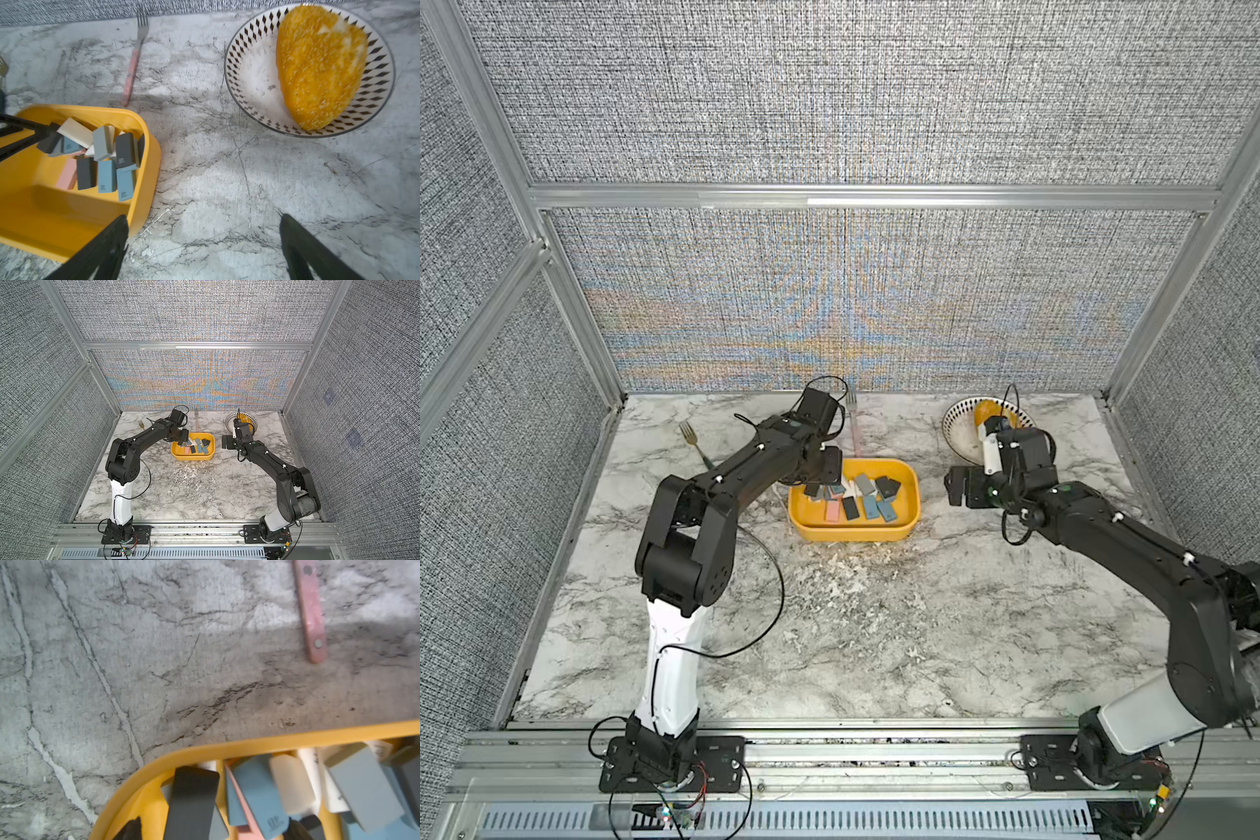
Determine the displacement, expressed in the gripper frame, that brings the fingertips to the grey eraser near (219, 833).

Right by 0.6 centimeters, then down by 2.9 centimeters, then forward by 1.9 centimeters

